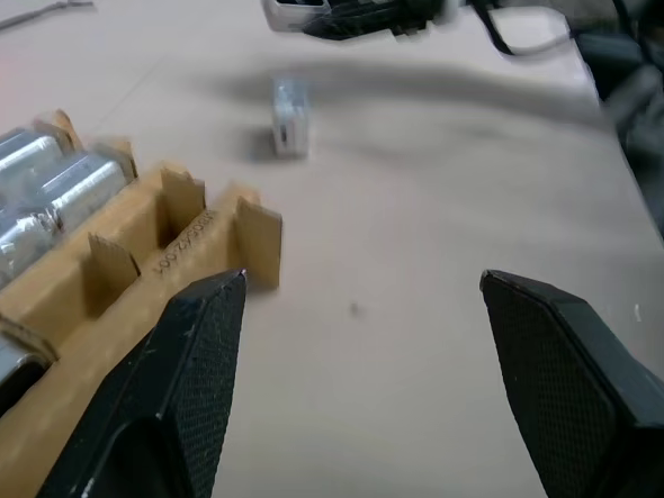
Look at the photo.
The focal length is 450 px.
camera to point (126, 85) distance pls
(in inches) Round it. 14 inches
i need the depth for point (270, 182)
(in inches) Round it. 11 inches
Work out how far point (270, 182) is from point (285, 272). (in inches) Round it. 3 inches
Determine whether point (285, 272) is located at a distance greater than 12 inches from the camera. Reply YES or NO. NO
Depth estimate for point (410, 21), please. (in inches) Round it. 12 inches
